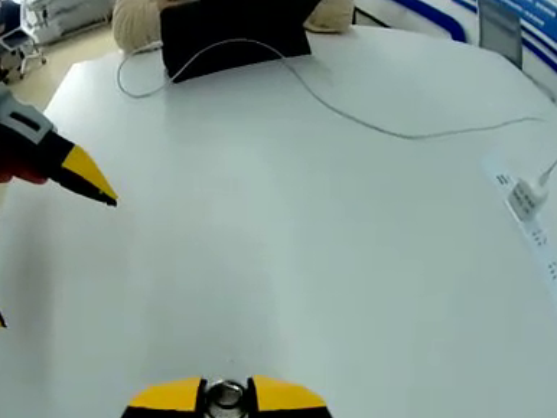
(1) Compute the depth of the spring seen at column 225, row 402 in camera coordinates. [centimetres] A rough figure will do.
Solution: 9cm
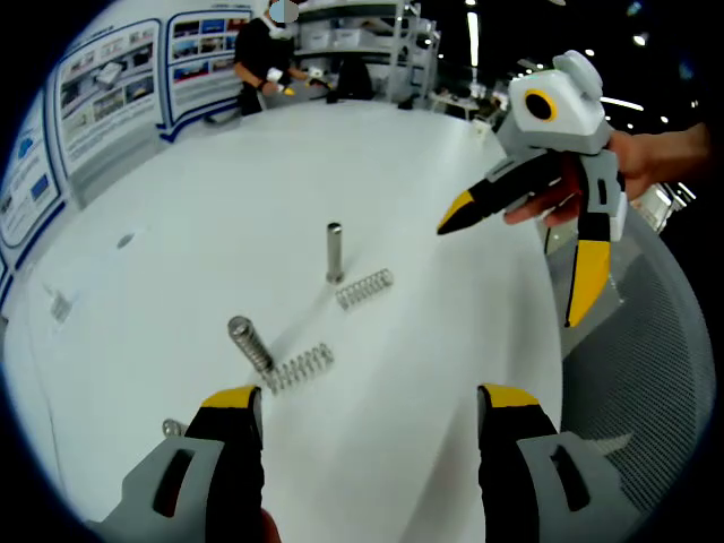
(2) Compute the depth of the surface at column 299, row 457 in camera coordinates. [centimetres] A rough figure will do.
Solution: 12cm
